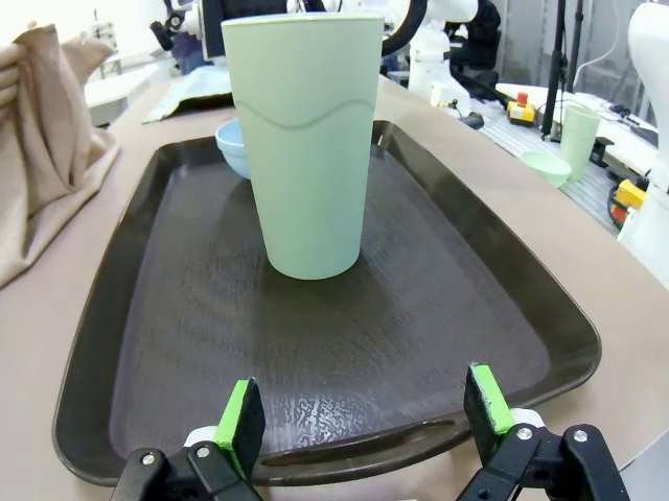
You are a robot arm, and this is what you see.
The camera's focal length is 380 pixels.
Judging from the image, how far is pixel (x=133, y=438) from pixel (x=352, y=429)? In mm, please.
111 millimeters

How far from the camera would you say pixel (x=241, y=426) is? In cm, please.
10.5 centimeters

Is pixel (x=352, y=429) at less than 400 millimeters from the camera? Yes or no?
yes

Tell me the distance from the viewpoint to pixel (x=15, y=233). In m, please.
0.274 meters

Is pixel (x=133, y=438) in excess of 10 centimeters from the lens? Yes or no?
yes

